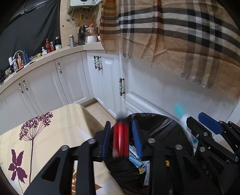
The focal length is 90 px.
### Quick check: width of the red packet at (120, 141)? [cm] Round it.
2 centimetres.

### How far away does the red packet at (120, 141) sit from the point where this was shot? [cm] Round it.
9 centimetres.

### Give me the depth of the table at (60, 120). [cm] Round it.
21 centimetres.

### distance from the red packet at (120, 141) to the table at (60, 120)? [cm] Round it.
20 centimetres.

